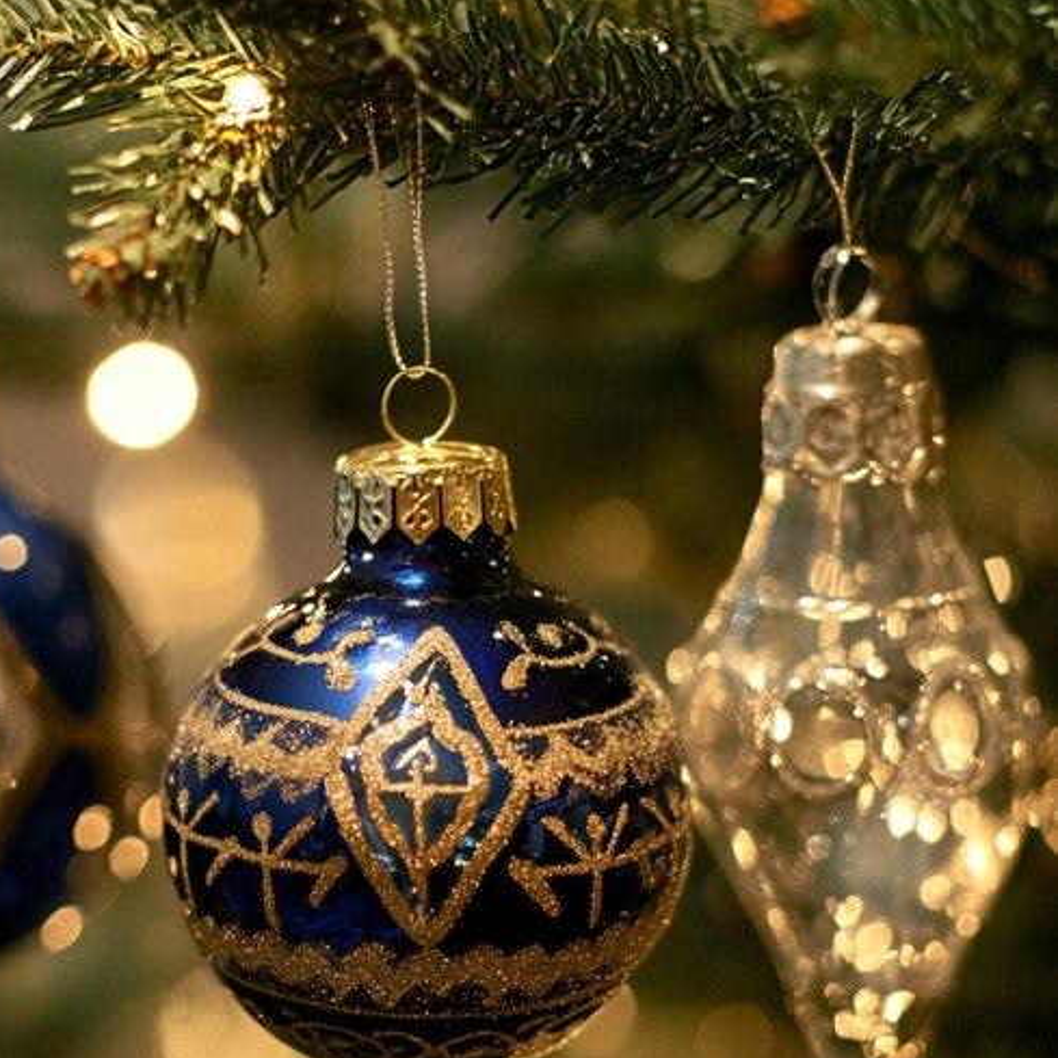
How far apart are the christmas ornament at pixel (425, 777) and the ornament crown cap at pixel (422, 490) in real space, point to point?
Approximately 3.6 cm
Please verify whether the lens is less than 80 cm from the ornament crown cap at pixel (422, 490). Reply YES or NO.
YES
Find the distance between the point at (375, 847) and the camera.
Approximately 33.5 cm
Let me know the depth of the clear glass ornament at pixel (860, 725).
Approximately 36.1 cm
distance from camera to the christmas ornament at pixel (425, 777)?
Approximately 33.4 cm
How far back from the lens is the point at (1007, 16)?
Approximately 32.1 cm
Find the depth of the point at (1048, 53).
Approximately 32.3 cm
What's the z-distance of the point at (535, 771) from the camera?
Approximately 33.7 cm
